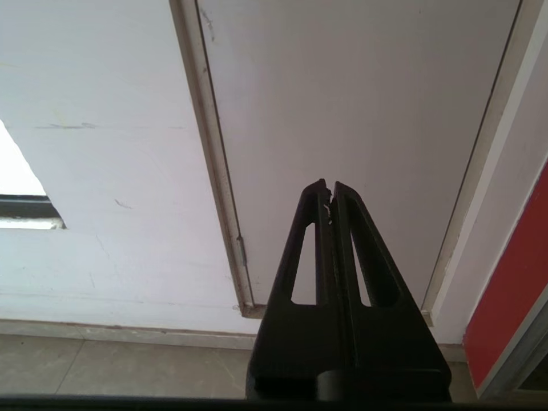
The 3D distance between point (483, 240) and point (124, 33) comes to 827 millimeters.
Between point (483, 240) and point (443, 312), the one more in the foreground is point (483, 240).
Along the camera's viewing axis, point (76, 274) is 1096 millimeters out.
Along the camera's viewing axis, point (124, 33) is 623 millimeters out.
The depth of point (508, 297) is 779 millimeters.
